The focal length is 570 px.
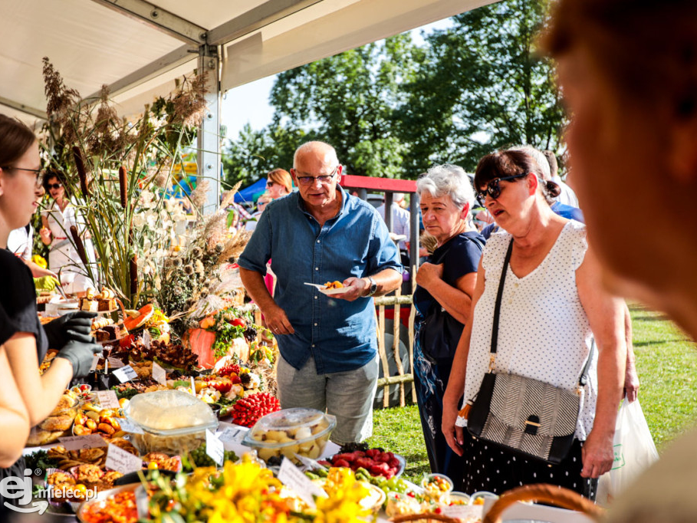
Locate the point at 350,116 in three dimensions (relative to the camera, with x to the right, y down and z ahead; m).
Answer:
(0.07, -5.88, 23.21)

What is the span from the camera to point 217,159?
4.70 meters

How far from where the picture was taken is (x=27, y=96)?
7.23m

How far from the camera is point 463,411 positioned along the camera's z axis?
2149mm

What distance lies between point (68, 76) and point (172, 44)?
190 cm

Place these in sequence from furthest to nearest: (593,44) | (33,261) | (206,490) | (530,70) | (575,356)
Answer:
1. (530,70)
2. (33,261)
3. (575,356)
4. (206,490)
5. (593,44)

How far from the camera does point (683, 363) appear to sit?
280 inches

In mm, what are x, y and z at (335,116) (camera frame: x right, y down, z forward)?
(-516, -5778, 22951)

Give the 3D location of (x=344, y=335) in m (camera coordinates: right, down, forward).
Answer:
(-0.02, 0.37, 2.90)

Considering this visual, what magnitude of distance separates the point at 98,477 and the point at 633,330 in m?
9.40

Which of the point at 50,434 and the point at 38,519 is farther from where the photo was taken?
the point at 50,434

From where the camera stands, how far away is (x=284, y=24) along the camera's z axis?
13.5ft

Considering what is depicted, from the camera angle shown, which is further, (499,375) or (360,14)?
(360,14)

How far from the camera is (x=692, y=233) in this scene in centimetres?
36

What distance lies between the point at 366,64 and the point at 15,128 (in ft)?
77.1

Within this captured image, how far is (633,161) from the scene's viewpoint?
1.22 feet

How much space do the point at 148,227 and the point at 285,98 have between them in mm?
21201

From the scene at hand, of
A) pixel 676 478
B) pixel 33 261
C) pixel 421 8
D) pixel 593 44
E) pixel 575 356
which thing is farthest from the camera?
pixel 33 261

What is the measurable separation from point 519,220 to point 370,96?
22122mm

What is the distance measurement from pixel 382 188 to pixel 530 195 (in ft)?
10.7

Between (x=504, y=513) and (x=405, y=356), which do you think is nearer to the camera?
(x=504, y=513)

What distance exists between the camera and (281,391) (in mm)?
3027

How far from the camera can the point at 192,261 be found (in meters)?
3.55
